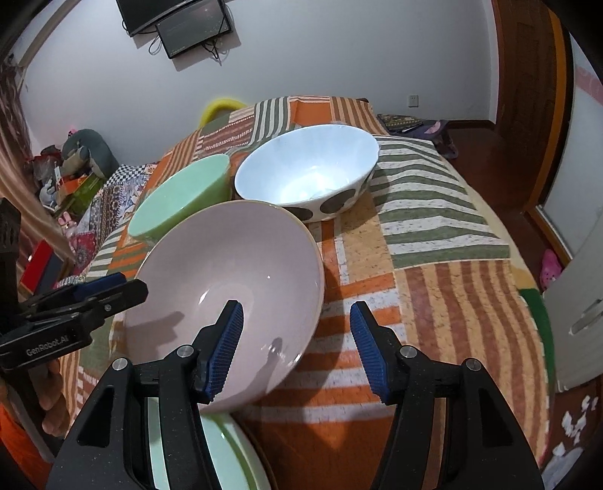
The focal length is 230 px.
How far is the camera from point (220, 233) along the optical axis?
7.34 inches

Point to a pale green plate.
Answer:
(225, 455)

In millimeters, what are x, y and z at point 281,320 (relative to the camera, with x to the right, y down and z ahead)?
(-9, 48, 155)

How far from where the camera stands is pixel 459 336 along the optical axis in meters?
0.117

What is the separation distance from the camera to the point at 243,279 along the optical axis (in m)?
0.191

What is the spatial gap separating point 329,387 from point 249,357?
0.060 meters

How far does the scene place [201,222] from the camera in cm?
18.7

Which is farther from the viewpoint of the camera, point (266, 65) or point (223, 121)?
point (266, 65)

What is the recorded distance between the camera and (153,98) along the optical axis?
1.047 metres

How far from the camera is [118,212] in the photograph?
737 millimetres

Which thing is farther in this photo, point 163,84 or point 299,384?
point 163,84

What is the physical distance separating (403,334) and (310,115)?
0.546m

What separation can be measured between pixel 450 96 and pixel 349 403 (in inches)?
77.88

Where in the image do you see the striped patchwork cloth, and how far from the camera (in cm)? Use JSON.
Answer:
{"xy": [433, 234], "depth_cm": 16.7}

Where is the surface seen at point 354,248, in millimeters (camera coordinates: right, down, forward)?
(47, -1, 181)

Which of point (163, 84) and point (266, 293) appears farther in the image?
point (163, 84)

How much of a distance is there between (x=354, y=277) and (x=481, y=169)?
150.7cm

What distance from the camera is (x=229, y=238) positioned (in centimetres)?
18.6

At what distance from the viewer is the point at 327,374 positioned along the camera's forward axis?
13.3 centimetres
